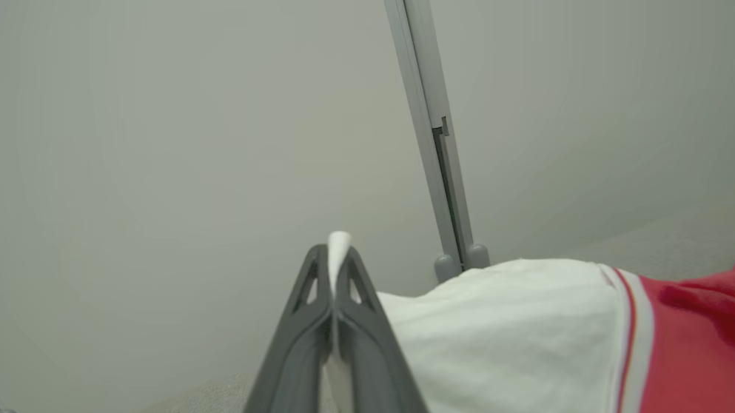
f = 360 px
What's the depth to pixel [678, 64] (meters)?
Estimated at 0.701 m.
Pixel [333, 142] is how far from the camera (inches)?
Close to 25.2 in.
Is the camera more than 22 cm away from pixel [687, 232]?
yes
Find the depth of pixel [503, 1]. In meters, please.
The camera is 0.622 m from pixel [503, 1].
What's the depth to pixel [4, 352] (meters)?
Roughly 0.623 m.
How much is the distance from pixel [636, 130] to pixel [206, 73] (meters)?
About 0.789 m, straight-line.
